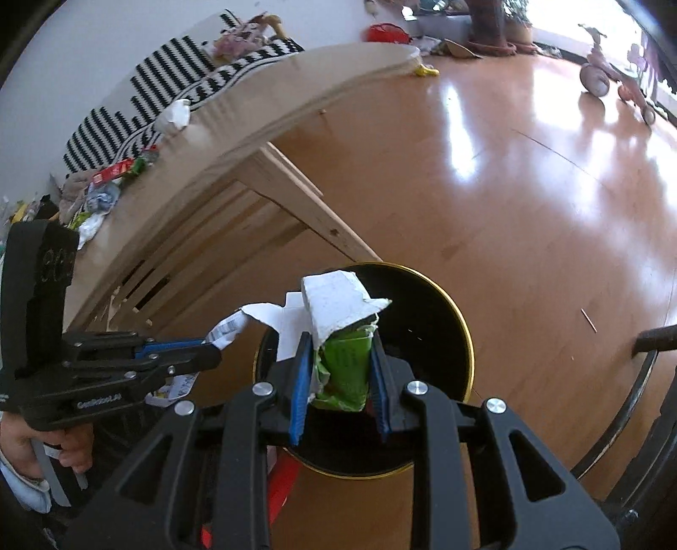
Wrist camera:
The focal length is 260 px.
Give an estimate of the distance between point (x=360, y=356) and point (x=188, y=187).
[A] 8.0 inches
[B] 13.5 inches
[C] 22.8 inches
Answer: [A]
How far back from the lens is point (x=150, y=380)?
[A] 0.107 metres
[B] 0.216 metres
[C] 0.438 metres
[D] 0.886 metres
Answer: [A]
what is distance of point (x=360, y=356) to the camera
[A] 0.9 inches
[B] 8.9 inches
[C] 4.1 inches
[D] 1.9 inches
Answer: [C]
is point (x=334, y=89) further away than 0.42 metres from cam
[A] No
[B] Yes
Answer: [A]
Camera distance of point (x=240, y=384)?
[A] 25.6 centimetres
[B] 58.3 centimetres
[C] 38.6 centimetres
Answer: [B]
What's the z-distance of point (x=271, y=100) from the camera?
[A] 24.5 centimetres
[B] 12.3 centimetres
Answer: [A]
